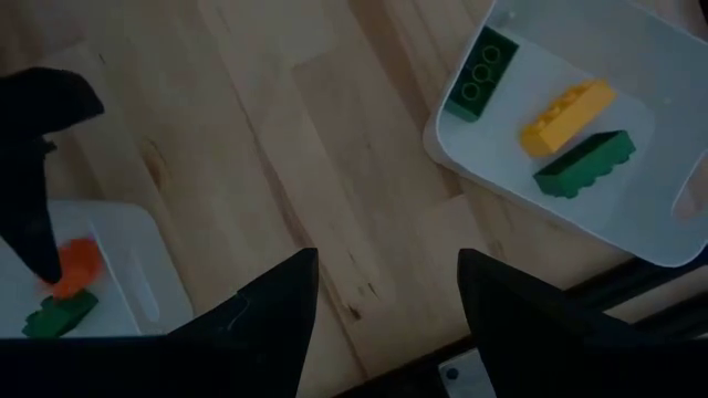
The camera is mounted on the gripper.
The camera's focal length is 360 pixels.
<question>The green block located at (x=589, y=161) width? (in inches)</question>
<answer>1.1 inches</answer>
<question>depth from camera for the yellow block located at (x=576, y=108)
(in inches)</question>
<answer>10.3 inches</answer>
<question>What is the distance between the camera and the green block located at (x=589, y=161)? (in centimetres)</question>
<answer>26.6 centimetres</answer>
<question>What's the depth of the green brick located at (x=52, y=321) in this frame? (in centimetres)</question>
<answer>26.3 centimetres</answer>
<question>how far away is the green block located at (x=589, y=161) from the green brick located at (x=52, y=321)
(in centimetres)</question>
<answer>41.6 centimetres</answer>
